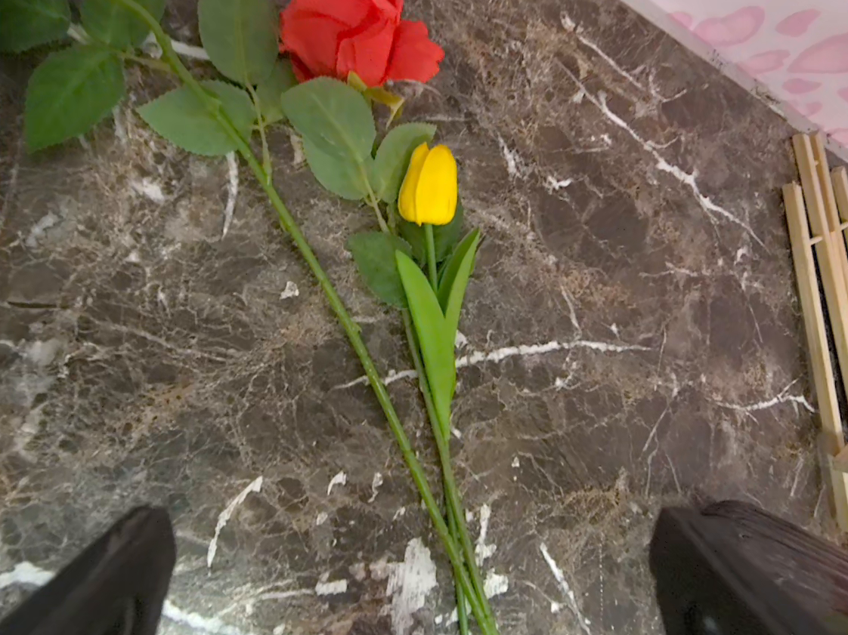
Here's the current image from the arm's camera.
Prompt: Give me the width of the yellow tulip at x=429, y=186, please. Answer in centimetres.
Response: Around 3.1 centimetres across.

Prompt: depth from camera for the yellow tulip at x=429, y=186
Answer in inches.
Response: It's about 11.4 inches away.

